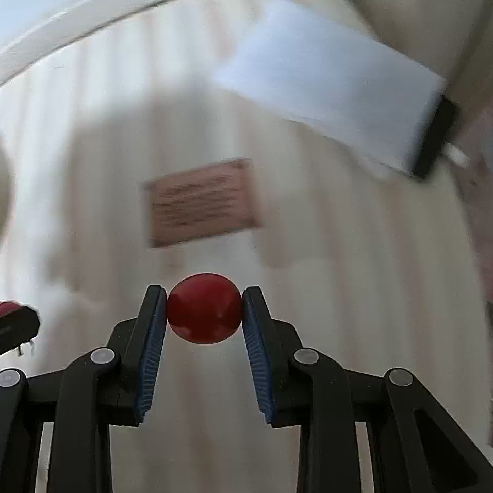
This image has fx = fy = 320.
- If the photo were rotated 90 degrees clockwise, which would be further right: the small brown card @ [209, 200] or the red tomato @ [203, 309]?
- the small brown card
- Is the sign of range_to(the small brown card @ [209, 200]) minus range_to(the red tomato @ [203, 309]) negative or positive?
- positive
